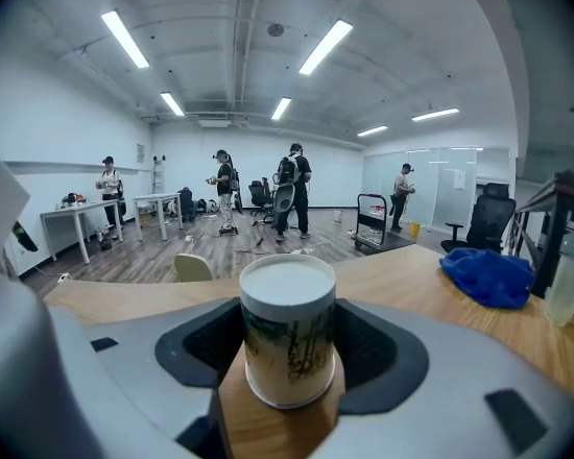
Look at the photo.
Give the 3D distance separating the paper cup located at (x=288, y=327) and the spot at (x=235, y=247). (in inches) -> Approximately 93.5 in.
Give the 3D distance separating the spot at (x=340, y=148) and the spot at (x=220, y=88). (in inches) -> Approximately 193.6 in.
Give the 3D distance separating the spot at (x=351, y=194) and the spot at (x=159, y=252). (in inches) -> Approximately 270.4 in.
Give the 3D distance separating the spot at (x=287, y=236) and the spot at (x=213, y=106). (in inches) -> Approximately 169.3 in.
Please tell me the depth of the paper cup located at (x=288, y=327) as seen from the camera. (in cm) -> Approximately 6.1 cm.
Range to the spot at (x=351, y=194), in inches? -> Approximately 257.6 in.
